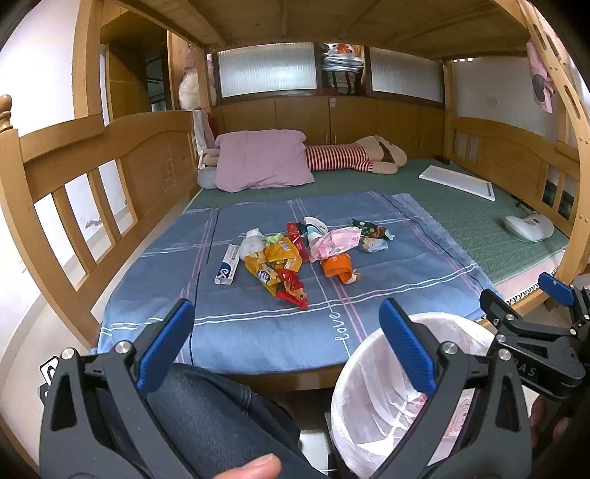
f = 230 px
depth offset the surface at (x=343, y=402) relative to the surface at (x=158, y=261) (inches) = -15.1
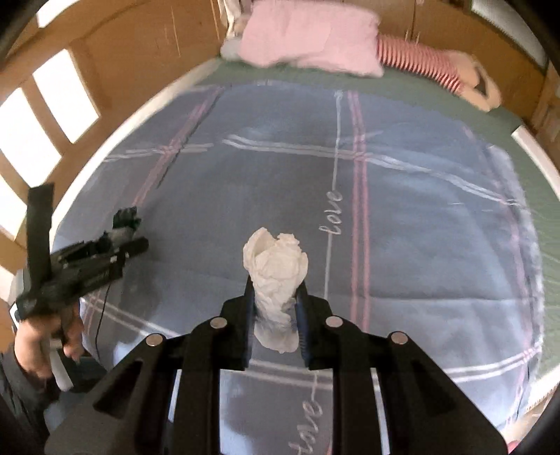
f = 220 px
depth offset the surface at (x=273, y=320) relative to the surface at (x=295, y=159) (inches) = -8.1
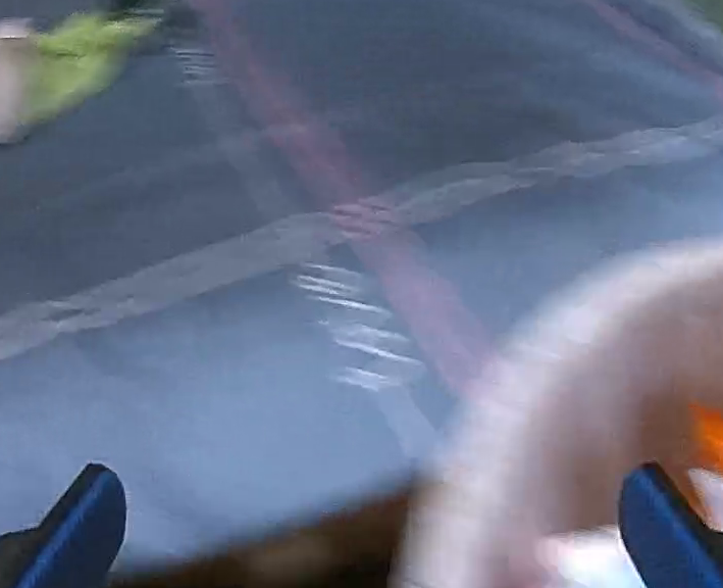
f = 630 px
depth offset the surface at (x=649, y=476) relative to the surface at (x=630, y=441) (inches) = -5.8
